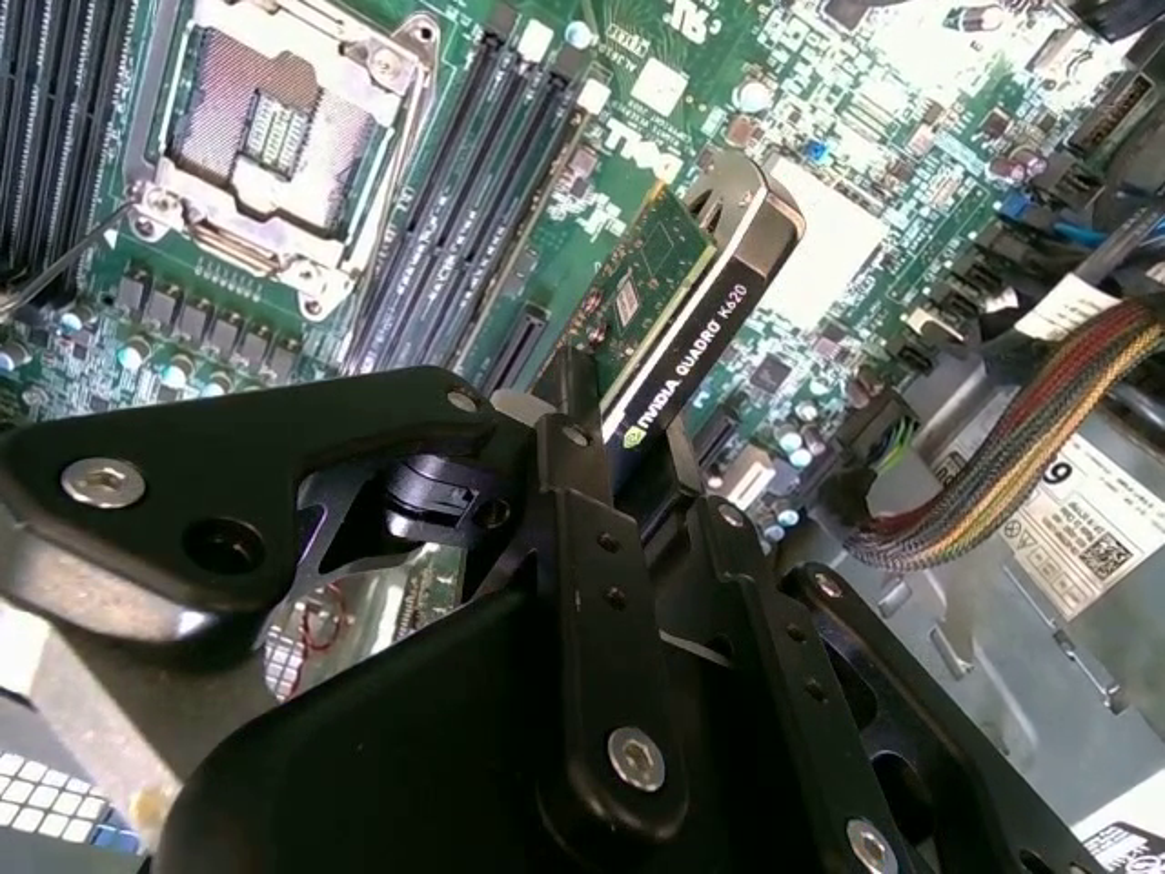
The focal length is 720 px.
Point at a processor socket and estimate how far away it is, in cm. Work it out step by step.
Location: (293, 104)
Edges: (163, 98), (399, 177)
Apparent size = sqrt((399 - 163)**2 + (177 - 98)**2) = 249 px
Physical size ~ 7.0 cm
Distance from the camera = focal length * physical size / apparent size = 720 * 7.0 / 249 = 20.2 cm
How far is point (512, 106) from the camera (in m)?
0.212
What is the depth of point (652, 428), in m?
0.132
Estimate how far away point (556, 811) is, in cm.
6.1
